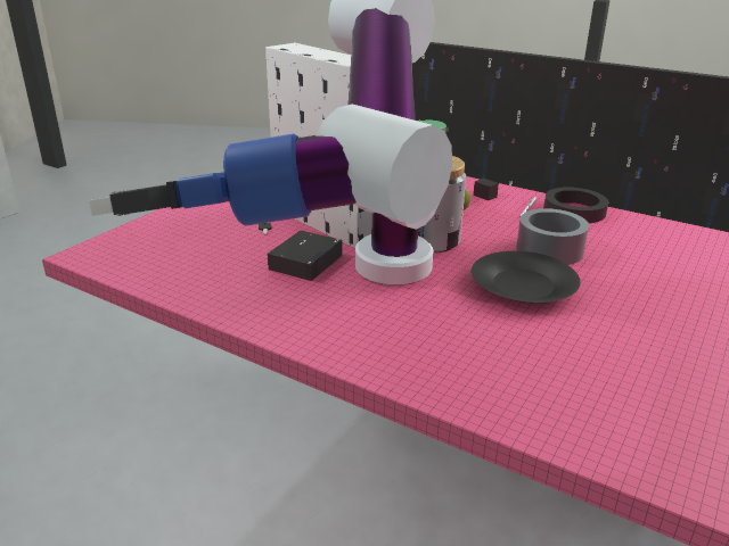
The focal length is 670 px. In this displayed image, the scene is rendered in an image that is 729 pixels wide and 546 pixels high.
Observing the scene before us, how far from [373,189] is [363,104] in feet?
0.337

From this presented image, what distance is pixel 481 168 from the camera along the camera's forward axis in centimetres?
166.7

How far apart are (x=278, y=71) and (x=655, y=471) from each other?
2.478ft

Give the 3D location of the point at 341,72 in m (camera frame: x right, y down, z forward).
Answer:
(-0.032, -0.278, 0.932)

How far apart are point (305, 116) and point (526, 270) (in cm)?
40.1

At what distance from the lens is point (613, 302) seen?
90.6 cm

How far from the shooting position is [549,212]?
3.447ft

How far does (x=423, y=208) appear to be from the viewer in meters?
0.588

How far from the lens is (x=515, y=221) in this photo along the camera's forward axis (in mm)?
1135

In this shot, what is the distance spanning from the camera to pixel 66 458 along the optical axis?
5.833ft

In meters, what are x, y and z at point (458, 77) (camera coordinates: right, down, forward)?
(0.223, -0.464, 1.603)

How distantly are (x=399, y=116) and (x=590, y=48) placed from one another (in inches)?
81.07

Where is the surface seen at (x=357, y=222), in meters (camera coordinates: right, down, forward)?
(-0.011, -0.076, 1.013)

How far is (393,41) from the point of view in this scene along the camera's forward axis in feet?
2.279

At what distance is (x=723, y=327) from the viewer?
0.854 m

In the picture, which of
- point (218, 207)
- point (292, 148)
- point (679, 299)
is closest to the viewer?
point (292, 148)

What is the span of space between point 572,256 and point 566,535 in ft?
2.899

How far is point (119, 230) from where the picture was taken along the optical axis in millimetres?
1087

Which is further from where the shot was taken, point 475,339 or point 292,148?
point 475,339

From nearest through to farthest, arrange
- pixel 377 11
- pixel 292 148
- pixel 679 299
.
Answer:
1. pixel 292 148
2. pixel 377 11
3. pixel 679 299

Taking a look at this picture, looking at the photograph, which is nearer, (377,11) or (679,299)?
(377,11)

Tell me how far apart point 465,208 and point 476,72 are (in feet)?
1.830
